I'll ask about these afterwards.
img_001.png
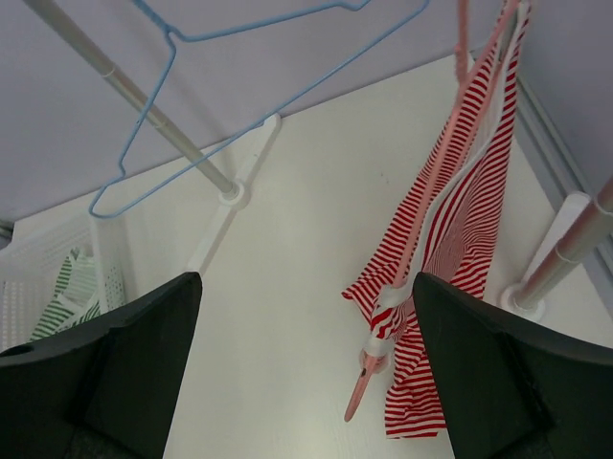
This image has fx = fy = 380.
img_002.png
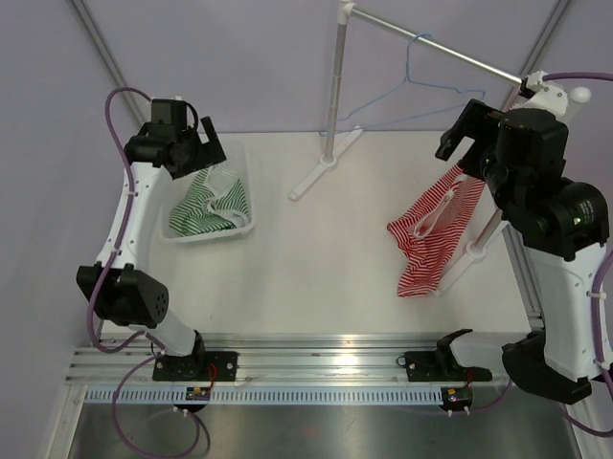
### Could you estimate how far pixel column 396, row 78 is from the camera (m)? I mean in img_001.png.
The depth of pixel column 396, row 78 is 0.729 m.

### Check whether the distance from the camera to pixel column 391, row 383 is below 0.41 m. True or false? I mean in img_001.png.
false

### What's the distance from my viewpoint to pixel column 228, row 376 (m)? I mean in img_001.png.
The distance from the camera to pixel column 228, row 376 comes out to 0.617 m.

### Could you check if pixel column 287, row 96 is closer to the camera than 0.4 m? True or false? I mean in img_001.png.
false

